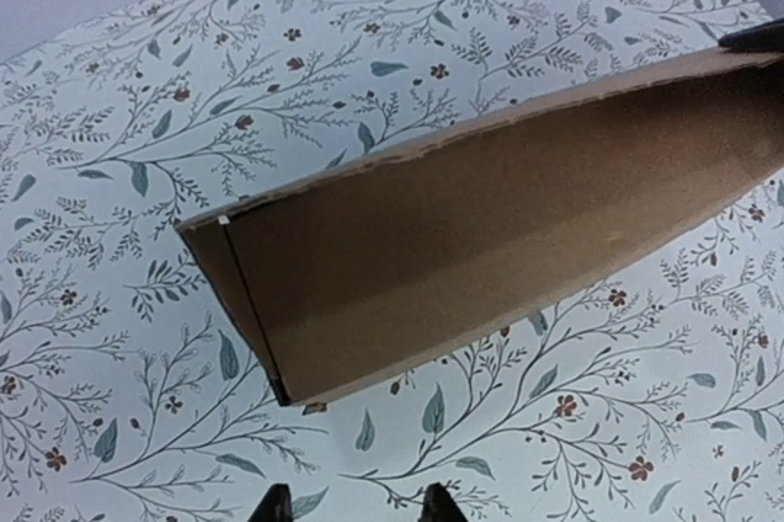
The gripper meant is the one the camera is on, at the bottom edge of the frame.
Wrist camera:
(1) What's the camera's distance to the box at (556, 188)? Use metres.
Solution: 0.170
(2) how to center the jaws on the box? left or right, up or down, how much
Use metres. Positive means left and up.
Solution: -0.072, +0.036
